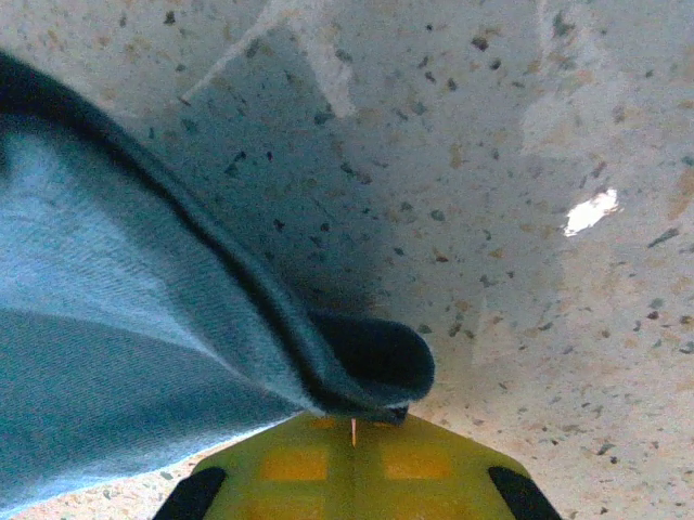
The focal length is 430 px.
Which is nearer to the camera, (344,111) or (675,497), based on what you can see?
(344,111)

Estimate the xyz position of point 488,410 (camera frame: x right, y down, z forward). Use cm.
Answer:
(3.0, 3.1, 9.1)

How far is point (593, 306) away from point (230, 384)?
0.246 ft

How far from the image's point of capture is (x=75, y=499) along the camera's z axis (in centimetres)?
14.0

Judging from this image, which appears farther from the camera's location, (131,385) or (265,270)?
(131,385)

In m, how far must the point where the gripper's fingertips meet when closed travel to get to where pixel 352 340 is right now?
0.023

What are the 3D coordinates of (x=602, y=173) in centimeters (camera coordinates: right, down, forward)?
(3.9, -1.4, 6.4)

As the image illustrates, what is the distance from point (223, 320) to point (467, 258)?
46mm

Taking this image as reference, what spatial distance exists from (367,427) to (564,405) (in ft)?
0.141

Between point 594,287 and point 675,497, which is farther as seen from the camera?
point 675,497

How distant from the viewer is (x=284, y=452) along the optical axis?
69 millimetres

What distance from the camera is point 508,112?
62mm

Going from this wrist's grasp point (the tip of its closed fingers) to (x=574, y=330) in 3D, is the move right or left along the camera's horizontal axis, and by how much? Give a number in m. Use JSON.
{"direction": "right", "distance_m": 0.040}

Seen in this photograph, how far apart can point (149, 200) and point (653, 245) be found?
0.278ft

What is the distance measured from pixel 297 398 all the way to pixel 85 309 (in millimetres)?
51

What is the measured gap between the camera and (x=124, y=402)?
0.337 feet

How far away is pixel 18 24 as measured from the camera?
67 mm

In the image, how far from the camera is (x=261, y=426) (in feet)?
0.313

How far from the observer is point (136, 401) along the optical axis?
0.334 ft

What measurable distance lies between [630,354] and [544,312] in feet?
0.062

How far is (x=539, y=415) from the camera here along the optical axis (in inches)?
3.53

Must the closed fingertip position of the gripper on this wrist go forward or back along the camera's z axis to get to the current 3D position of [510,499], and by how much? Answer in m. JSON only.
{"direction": "back", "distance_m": 0.038}

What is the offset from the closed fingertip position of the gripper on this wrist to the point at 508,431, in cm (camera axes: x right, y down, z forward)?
(3.4, 0.3, 0.0)

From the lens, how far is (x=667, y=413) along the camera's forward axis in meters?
0.084

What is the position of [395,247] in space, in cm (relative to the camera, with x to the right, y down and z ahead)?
(0.8, -0.3, 7.6)
